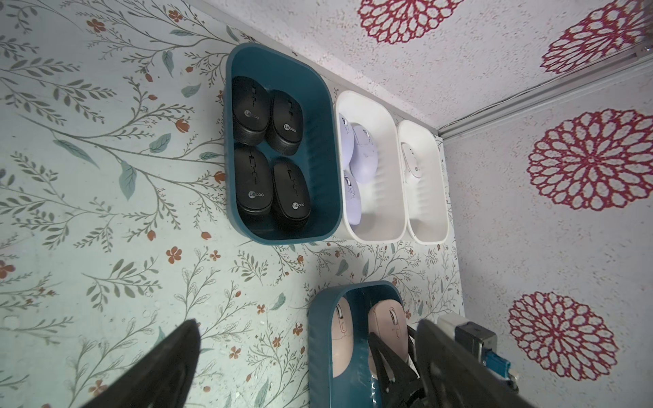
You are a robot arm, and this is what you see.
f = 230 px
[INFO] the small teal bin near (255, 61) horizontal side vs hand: left
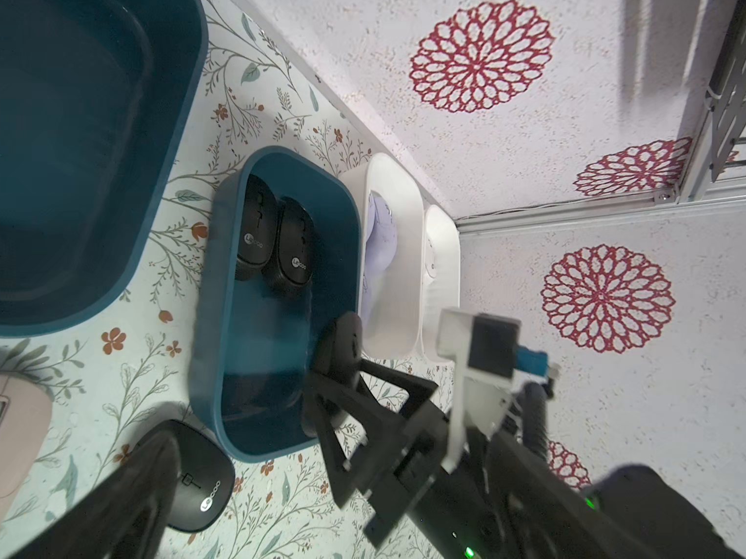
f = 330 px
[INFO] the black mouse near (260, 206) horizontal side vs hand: left
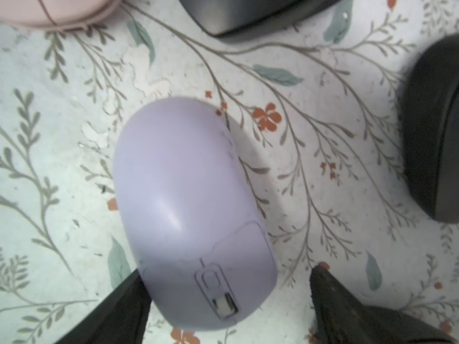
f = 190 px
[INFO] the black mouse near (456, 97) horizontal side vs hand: right
